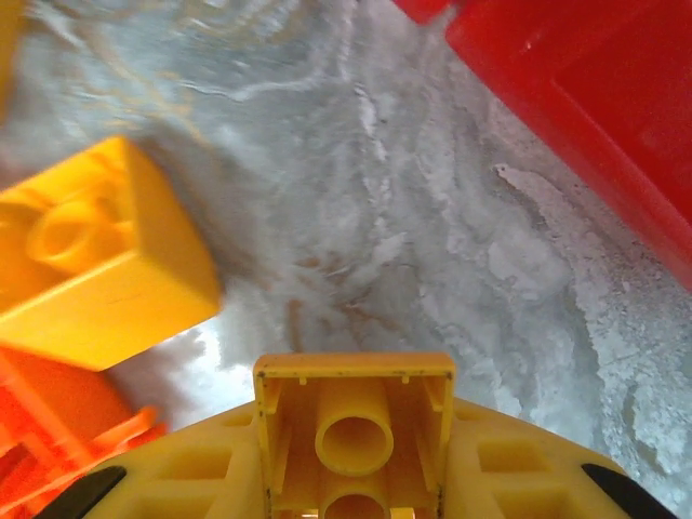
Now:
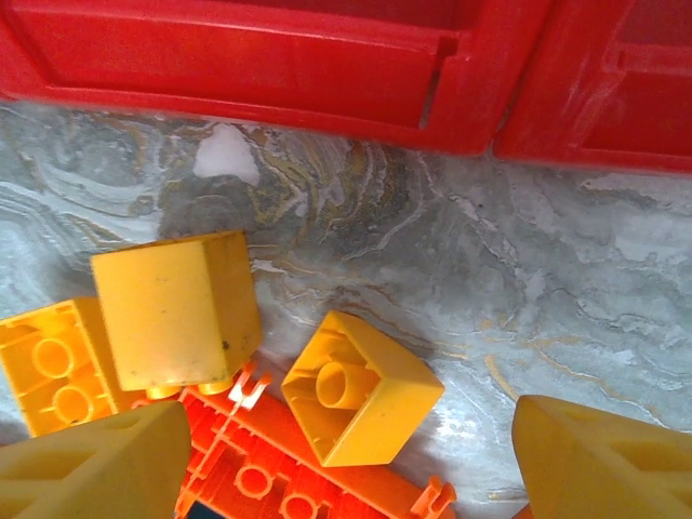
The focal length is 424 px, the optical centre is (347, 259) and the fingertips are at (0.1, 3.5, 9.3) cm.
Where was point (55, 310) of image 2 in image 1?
out of view
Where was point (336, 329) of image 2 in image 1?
[113, 161]
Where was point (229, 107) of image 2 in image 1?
out of view
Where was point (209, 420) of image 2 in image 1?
out of view
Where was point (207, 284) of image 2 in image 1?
out of view
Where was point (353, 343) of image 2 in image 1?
[125, 192]
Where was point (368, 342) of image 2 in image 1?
[147, 203]
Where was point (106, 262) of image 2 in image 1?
out of view
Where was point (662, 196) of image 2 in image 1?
[555, 225]
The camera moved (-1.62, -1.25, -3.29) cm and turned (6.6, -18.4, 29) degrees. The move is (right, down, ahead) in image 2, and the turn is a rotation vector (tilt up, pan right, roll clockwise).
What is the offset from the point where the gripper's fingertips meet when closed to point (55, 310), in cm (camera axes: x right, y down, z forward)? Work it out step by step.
In image 1: out of view, so can't triangulate
Depth by eye ~ 12.4 cm
Right of the camera ~ -8.7 cm
Down from the camera ~ 1.5 cm
Offset = (right, down, depth) - fingertips = (-8.7, 1.5, 12.4) - (0.1, 3.5, 9.3) = (-8.8, -2.0, 3.1) cm
Between the fingers? no
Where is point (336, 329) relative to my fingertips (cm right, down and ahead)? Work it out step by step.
In image 1: (113, 161)
Lens distortion: small
Without the rotation = (113, 161) rotated by (-6.6, 18.4, -29) degrees = (261, 297)
Shift in x = 261 - 336 = -75 px
Pixels from centre = 261 - 347 = -86 px
Depth = (focal length * move right - pixels from centre * move ahead) / shift = (424 * (-1.62) - (-86) * (-3.29)) / (-75) = (-686.88 - 282.94) / (-75) = -969.82 / (-75) = 12.9 cm
Right of the camera = (x - centre x) * depth / focal length = (336 - 347) * 12.9 / 424 = -0.3 cm
Down from the camera = (y - centre y) * depth / focal length = (329 - 259) * 12.9 / 424 = 2.1 cm
Offset = (right, down, depth) - fingertips = (-0.3, 2.1, 12.9) - (0.1, 3.5, 9.3) = (-0.4, -1.4, 3.6) cm
Between the fingers? no
